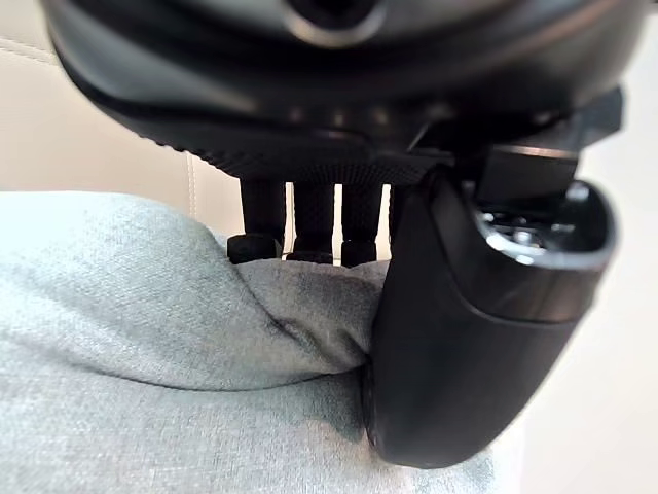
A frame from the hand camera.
**Question:** What's the z-distance of the cloth at x=153, y=309 from the camera? Reply in plain English.
**Answer:** The estimated depth of the cloth at x=153, y=309 from the camera is 6.6 centimeters.

**Question:** From this vantage point, how far off is pixel x=344, y=422? Reply in plain English.
**Answer:** The depth of pixel x=344, y=422 is 7.9 centimeters.

**Question:** For this image, determine the depth of pixel x=339, y=475. Reply in plain English.
**Answer:** Measured from the camera, pixel x=339, y=475 is 7.6 centimeters away.

